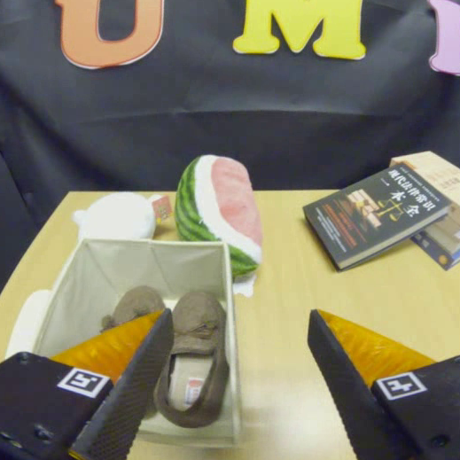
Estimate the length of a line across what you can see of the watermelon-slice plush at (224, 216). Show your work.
Real size ≈ 13.9 cm
Opposite edges: (175, 216), (259, 216)
Apparent size = 259 − 175 = 84 px
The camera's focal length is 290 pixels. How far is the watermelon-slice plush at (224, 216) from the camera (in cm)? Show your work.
Distance = focal length × real size ÷ apparent size = 290 × 13.9 ÷ 84 = 48.0 cm
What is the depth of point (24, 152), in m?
0.655
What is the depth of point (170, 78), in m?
0.650
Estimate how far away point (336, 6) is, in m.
0.574
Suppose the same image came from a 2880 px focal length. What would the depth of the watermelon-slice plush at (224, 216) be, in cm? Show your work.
Distance = focal length × real size ÷ apparent size = 2880 × 13.9 ÷ 84 = 476.6 cm
